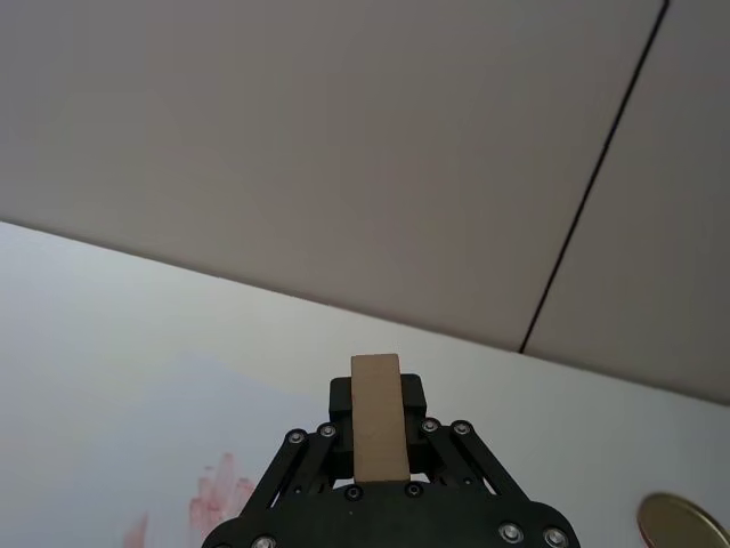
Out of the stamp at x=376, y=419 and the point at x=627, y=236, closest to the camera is the stamp at x=376, y=419.
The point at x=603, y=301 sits 397mm from the camera.
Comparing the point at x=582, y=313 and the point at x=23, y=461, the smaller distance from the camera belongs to the point at x=23, y=461.
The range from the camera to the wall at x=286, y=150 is 404mm.
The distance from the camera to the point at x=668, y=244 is 354mm.
